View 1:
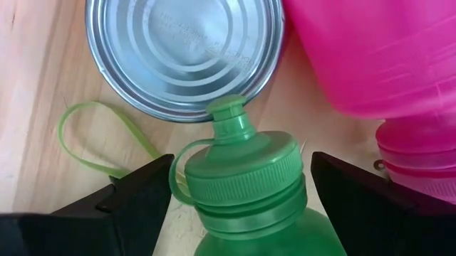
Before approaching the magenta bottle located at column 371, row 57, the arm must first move 43 mm right and 50 mm up.
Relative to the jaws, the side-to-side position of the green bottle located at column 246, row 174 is 4 mm left.
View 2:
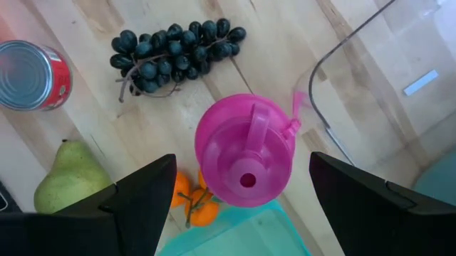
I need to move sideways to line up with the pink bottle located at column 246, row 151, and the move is 2 mm left.
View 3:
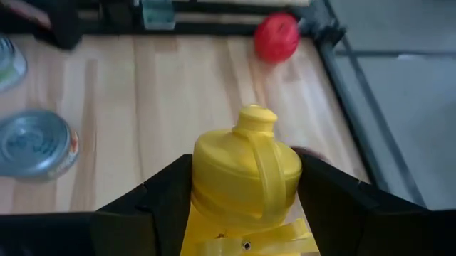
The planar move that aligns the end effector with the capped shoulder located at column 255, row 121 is 1 mm right and 25 mm up.
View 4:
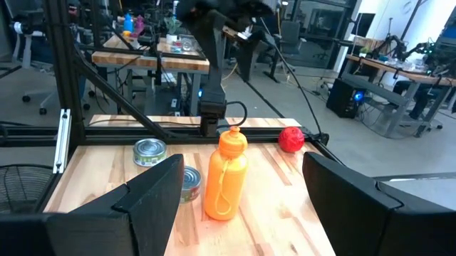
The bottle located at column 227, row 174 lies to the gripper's left.
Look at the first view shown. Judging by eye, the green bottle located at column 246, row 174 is 86 mm from the camera.
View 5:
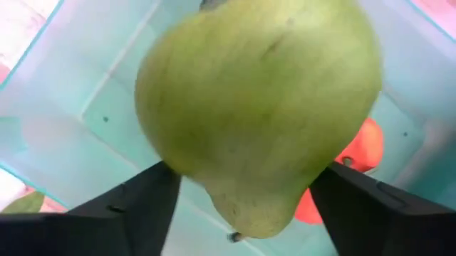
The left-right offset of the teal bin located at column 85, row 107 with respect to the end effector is 120 mm left.
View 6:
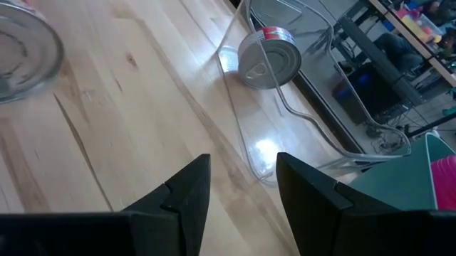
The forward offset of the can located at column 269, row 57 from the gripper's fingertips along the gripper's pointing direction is 224 mm.
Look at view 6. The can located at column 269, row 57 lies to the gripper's right.
